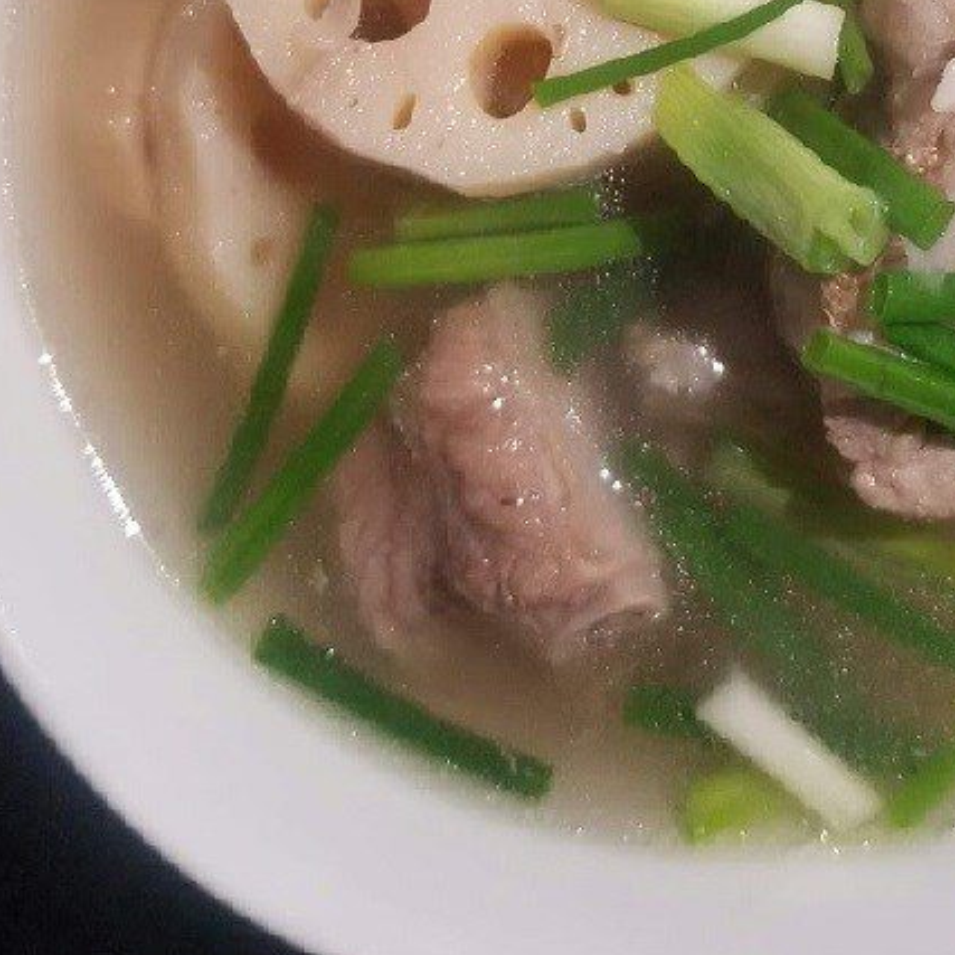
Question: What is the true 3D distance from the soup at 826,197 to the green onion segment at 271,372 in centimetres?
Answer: Roughly 6.8 cm.

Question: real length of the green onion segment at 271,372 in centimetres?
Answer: Roughly 3.8 cm.

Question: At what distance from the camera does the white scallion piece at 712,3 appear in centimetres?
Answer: Roughly 27.7 cm.

